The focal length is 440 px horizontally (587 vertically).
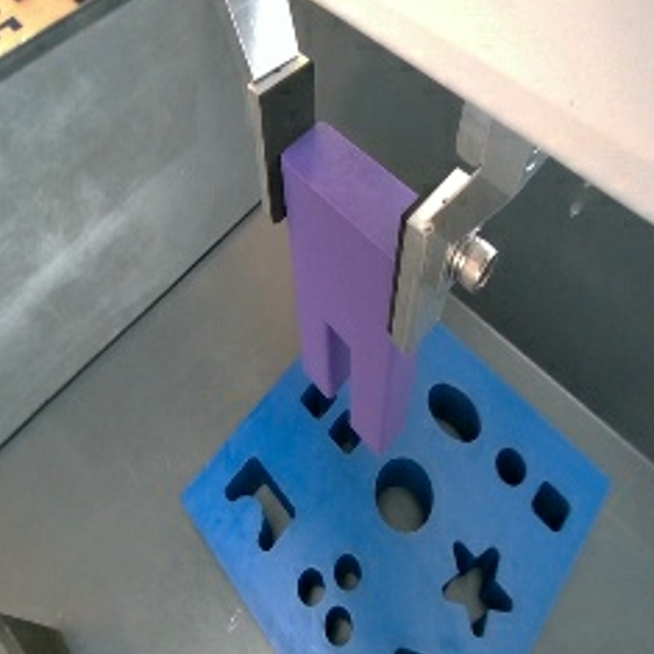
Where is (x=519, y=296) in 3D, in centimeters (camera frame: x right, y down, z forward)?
(17.7, -2.1, 40.0)

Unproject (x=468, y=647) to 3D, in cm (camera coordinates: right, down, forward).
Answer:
(9.1, 15.4, 27.3)

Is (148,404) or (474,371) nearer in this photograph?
(474,371)

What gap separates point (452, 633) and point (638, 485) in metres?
0.203

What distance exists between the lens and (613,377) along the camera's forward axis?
363 millimetres

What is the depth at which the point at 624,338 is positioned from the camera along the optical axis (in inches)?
13.59

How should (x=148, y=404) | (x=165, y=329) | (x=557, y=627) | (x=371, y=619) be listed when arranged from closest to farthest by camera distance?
(x=371, y=619)
(x=557, y=627)
(x=148, y=404)
(x=165, y=329)

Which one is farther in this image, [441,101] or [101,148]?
[101,148]

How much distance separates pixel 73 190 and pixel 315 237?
0.386m

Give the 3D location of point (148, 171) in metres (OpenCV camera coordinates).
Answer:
(-0.190, -0.125, 0.463)

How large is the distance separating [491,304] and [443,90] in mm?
157

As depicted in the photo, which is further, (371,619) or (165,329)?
(165,329)

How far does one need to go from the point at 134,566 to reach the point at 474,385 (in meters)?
0.301

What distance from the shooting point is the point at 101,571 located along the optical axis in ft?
1.159

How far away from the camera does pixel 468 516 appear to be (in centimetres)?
30.8

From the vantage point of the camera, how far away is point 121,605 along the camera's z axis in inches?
13.44

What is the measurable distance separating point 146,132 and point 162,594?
34.4cm

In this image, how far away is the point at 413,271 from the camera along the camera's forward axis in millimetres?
109

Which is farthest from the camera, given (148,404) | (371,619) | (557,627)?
(148,404)

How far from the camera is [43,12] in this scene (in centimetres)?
208.0

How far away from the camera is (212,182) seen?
0.495m

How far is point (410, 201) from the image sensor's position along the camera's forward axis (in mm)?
129

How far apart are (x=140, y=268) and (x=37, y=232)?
3.75 inches
